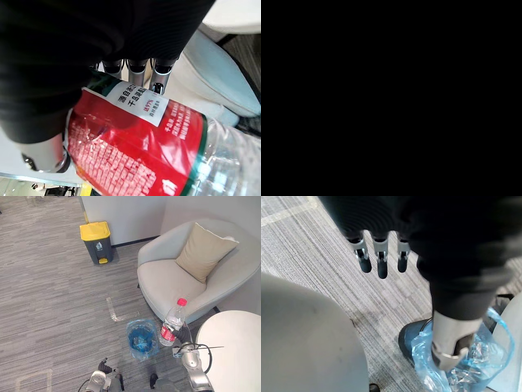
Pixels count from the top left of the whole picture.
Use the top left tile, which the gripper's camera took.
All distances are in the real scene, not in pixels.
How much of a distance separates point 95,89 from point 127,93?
2.4cm

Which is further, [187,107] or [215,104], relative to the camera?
[215,104]

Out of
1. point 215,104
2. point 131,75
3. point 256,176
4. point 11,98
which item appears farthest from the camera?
point 215,104

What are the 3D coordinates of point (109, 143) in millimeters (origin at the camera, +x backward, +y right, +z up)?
(-71, -10, -23)

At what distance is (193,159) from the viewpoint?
0.216ft

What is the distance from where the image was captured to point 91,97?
8.5 centimetres

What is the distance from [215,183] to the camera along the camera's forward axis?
64mm

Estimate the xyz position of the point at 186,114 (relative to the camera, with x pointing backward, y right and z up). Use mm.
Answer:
(-81, 39, -7)

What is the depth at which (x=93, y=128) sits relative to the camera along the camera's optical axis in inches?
2.98

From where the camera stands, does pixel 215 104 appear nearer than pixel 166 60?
No

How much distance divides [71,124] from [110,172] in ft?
0.126

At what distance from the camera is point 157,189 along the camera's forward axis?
6.6cm

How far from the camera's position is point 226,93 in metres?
0.382

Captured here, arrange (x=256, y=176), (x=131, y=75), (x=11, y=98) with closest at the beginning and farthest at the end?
(x=11, y=98)
(x=256, y=176)
(x=131, y=75)

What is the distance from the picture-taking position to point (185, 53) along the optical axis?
38.9 centimetres

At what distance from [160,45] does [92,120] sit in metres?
0.060

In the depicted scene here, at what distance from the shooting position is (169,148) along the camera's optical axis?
0.224ft

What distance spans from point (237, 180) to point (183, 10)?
88mm

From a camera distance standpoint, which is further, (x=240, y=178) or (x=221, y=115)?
(x=221, y=115)

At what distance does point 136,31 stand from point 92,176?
0.277 feet

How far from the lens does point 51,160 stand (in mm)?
72

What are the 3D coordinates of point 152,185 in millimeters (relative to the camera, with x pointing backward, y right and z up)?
(-66, 14, -44)

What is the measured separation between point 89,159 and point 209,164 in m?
0.067
